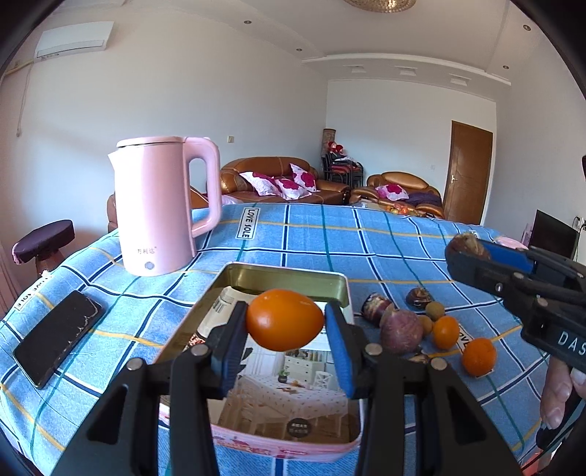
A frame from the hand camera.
<question>Say which is nearer to the lens: the point at (234, 427) or the point at (239, 318).</question>
<answer>the point at (239, 318)</answer>
<question>Measure the point at (99, 232) to the point at (239, 318), straight line. (in feet)</question>
<answer>7.4 ft</answer>
<question>Compare the depth of the point at (99, 232) and the point at (339, 176); which is closer to the camera?</question>
<answer>the point at (99, 232)</answer>
<question>Looking at this photo, what's the depth of the point at (340, 148) in feet?</question>
<answer>12.7 ft</answer>
<question>At what distance from the camera does the point at (283, 297) appear in feet?</question>
<answer>0.4 ft</answer>
<question>Estimate, in the real 3D scene, the distance from the point at (339, 176) to the point at (234, 427). (in feet)</question>
<answer>13.4 ft</answer>
